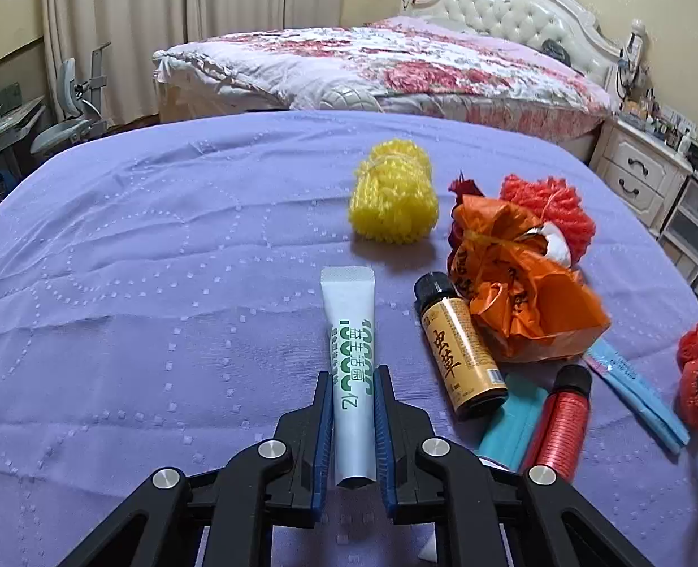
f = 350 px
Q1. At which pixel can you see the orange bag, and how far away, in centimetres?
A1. x=517, y=290, 14.2 cm

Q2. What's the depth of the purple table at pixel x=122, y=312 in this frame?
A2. 16.1 cm

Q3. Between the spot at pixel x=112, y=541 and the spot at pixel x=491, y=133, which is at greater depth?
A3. The spot at pixel x=491, y=133

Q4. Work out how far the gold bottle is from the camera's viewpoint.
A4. 13.6 cm

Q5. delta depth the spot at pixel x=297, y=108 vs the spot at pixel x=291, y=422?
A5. 42.5 cm

